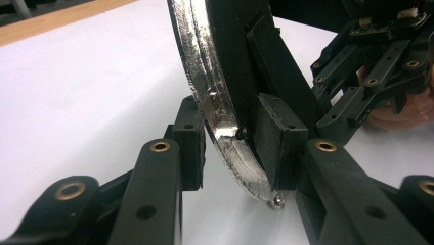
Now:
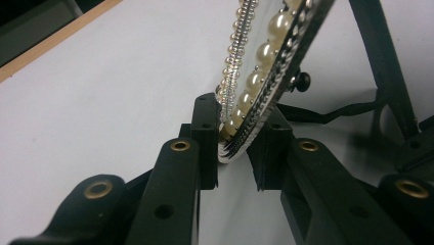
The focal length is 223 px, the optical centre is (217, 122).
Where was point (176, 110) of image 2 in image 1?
[156, 127]
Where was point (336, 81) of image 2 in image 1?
hidden
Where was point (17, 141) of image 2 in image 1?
out of view
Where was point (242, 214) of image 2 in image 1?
[211, 217]
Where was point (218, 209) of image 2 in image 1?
[192, 212]
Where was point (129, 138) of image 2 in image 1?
[110, 145]
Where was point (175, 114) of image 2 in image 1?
[155, 131]
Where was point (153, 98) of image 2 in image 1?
[133, 113]
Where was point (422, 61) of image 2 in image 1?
hidden
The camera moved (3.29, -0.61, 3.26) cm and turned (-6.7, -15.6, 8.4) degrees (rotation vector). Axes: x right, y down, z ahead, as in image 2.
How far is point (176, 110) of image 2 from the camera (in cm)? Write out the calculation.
Match in image 1: (156, 127)
Lens distortion: small
Corrected for the turn = (156, 127) rotated by (6.7, 15.6, -8.4) degrees = (217, 105)
Shift in x = 217 − 176 = 41 px
Pixels from centre = 217 − 217 = 0 px
Depth = (focal length × move right − pixels from centre × move ahead) ÷ shift = (223 × 3.29 − 0 × 3.26) ÷ 41 = (733.67 − 0) ÷ 41 = 733.67 ÷ 41 = 17.9 cm
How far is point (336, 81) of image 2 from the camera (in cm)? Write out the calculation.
Match in image 1: hidden, so can't triangulate
Estimated depth ≈ 16.9 cm
